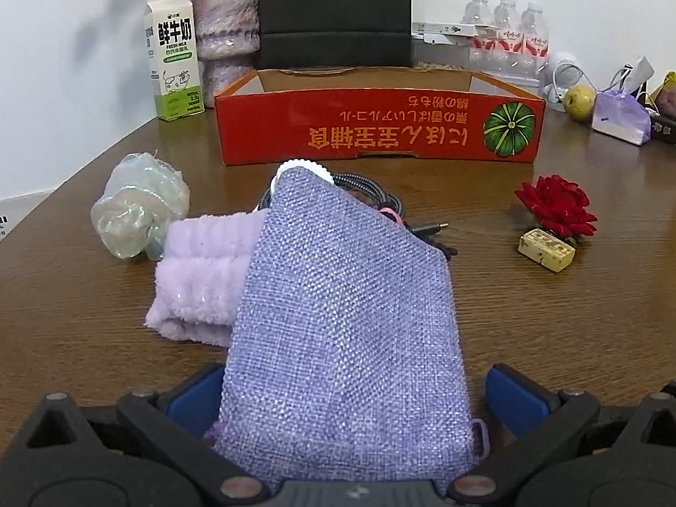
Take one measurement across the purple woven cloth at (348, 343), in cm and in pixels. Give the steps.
Actual size ≈ 9.1 cm
Edge pixels: (237, 316), (463, 371)
Apparent size = √((463 − 237)² + (371 − 316)²) = 233 px
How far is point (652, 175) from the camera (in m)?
0.410
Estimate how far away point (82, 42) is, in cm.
61.1
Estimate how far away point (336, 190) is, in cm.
18.2
